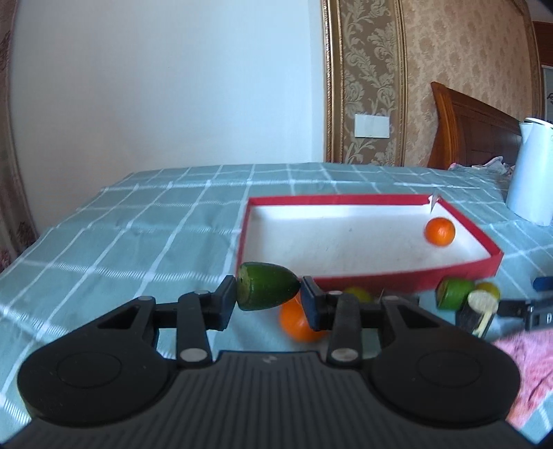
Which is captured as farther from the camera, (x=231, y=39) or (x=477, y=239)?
(x=231, y=39)

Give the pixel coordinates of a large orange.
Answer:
(299, 321)

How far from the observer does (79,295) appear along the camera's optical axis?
21.9 centimetres

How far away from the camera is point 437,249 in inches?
11.27

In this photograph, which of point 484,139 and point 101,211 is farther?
point 484,139

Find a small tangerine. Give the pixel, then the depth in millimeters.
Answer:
(440, 231), 283 millimeters

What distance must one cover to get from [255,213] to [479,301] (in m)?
0.307

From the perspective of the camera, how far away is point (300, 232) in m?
0.341

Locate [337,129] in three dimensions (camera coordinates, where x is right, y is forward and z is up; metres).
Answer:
(0.243, 0.858, 0.319)

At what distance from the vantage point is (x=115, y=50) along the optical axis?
62.6 cm

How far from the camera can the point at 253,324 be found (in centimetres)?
20.3

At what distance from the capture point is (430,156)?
3.545 ft

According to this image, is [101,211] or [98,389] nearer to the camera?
[98,389]

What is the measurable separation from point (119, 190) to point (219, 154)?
42.3 cm

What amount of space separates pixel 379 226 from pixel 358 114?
0.673 metres

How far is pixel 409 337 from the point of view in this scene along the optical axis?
62 mm

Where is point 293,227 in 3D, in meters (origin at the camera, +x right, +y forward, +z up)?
(0.033, 0.352, -0.013)

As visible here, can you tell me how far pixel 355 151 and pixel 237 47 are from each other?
576 mm

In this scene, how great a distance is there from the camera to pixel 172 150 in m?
0.829
